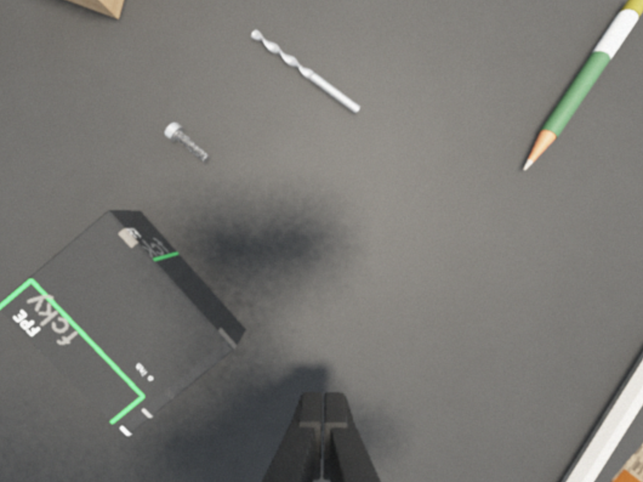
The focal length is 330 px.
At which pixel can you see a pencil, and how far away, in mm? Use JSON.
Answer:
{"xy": [604, 437], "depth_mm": 156}

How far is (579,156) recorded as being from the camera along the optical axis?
0.501ft

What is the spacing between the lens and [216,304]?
147 mm

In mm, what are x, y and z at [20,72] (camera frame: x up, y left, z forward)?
(72, 128, 145)

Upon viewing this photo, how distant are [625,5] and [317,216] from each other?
0.534 ft

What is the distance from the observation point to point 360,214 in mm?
153

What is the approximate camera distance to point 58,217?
0.491 ft

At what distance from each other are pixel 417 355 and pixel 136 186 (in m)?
0.153

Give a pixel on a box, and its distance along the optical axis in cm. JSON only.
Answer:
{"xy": [124, 318], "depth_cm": 12.9}

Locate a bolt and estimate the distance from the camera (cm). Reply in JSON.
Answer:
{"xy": [181, 137], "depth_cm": 14.3}

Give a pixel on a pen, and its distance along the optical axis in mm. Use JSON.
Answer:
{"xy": [589, 74], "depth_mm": 143}

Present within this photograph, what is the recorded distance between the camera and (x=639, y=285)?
158 millimetres

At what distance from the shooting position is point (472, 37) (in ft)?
0.484

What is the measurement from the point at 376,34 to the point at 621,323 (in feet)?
0.597

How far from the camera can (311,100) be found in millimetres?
148

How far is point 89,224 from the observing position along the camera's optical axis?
15.0 cm

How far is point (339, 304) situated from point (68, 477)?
156mm

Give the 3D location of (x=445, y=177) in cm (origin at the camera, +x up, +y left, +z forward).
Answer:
(2.9, -5.8, 15.2)
